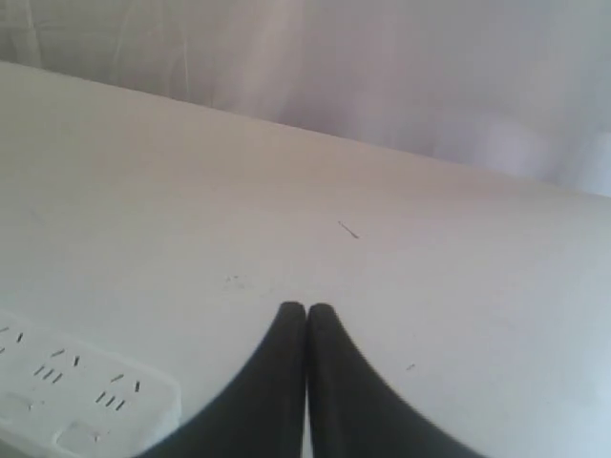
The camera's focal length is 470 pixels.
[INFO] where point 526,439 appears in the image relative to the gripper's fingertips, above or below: below
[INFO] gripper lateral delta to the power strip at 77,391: 108 mm left
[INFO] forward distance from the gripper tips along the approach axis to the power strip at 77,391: 84 mm
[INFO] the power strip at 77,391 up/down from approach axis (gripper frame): 90 mm down
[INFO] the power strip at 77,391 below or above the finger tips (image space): below
